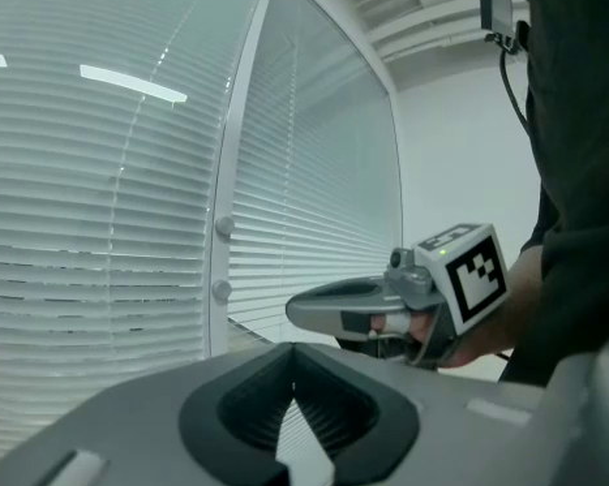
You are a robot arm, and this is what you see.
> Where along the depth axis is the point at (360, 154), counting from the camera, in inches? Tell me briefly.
The z-distance from the camera to the point at (360, 154) is 23.5 in.
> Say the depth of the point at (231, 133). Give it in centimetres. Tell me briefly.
The point at (231, 133) sits 28.7 cm from the camera.
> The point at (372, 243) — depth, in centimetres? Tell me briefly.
The camera sees the point at (372, 243) at a depth of 62.6 cm.
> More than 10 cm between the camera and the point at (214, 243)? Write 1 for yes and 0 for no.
1
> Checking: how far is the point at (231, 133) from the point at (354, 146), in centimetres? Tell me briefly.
The distance of the point at (231, 133) from the point at (354, 146) is about 41.1 cm.
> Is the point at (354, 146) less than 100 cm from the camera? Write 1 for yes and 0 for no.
1
